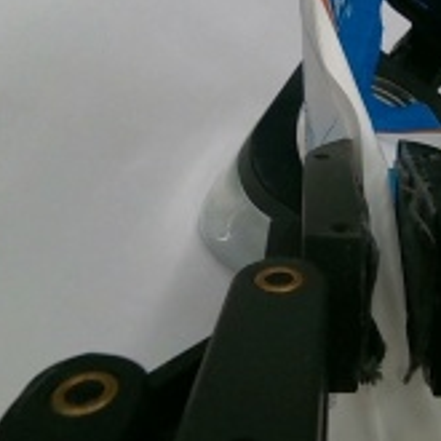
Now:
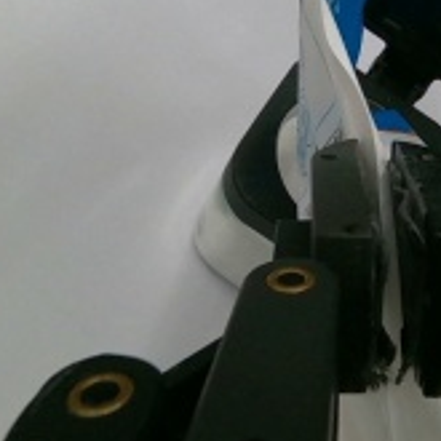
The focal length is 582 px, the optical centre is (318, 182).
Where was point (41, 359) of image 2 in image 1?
[37, 348]
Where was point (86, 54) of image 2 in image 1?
[90, 28]
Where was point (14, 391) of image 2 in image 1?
[8, 381]
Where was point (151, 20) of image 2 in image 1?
out of view
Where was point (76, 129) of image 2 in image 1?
[78, 106]
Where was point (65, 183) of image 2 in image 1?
[66, 162]
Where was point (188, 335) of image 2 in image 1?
[192, 326]
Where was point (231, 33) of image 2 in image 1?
[241, 11]
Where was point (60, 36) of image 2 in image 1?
[62, 7]
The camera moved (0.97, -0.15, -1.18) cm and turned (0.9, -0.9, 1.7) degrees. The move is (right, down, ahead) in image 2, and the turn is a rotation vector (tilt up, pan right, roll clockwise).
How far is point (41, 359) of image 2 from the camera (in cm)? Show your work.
Match in image 1: (37, 348)
Lens distortion: small
Corrected for the turn = (37, 348) rotated by (-0.9, 0.9, -1.7) degrees = (52, 365)
Parallax in x = 52 - 41 = 11 px
Pixels from centre = 52 - 318 = -266 px
Depth = (focal length × move right - pixels from centre × move ahead) / parallax = (582 × 0.97 - (-266) × (-1.18)) / 11 = (564.54 - 313.88) / 11 = 250.66 / 11 = 22.8 cm
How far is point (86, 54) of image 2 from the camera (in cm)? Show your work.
Match in image 1: (90, 28)
Lens distortion: small
Corrected for the turn = (90, 28) rotated by (-0.9, 0.9, -1.7) degrees = (97, 45)
Parallax in x = 97 - 86 = 11 px
Pixels from centre = 97 - 318 = -221 px
Depth = (focal length × move right - pixels from centre × move ahead) / parallax = (582 × 0.97 - (-221) × (-1.18)) / 11 = (564.54 - 260.78) / 11 = 303.76 / 11 = 27.6 cm
